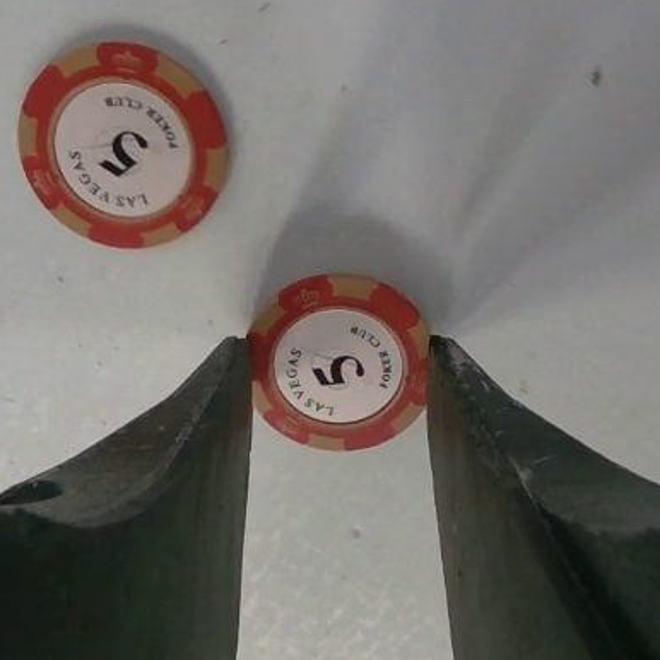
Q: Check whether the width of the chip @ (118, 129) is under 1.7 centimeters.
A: No
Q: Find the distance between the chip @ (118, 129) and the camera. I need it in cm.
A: I'd say 13.9 centimeters.
